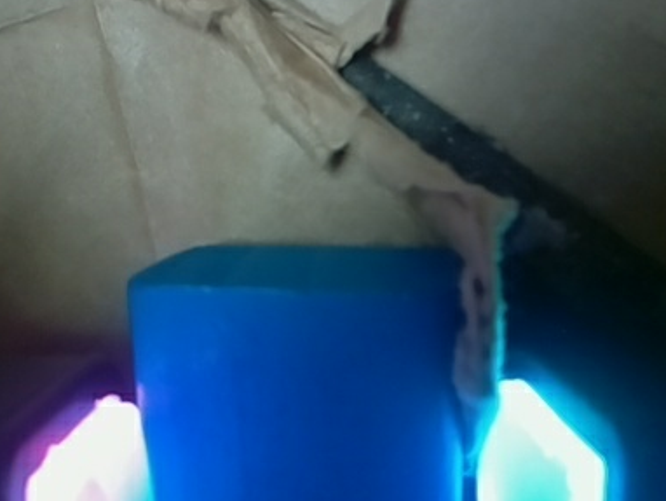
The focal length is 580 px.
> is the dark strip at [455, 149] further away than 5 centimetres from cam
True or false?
True.
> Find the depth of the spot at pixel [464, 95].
6.5 centimetres.
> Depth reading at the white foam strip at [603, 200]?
I don't see any white foam strip in this image.
